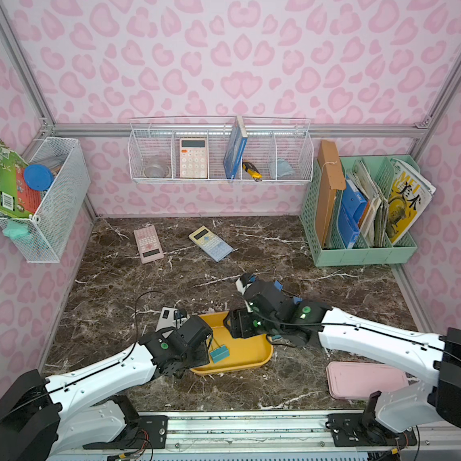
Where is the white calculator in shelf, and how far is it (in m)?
(192, 152), 0.955 m
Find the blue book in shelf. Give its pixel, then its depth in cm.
(235, 151), 89.6 cm
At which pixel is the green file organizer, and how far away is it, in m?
(359, 210), 0.977 m
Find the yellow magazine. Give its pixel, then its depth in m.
(411, 192), 0.988 m
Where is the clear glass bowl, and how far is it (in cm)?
(153, 172), 98.4 cm
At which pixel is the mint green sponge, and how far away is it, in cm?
(14, 228), 64.5 cm
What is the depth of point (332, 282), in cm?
102.7
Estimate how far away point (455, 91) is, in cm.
86.1
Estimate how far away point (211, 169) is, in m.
1.010
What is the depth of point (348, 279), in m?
1.039
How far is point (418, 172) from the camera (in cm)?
98.8
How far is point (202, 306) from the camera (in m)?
0.973
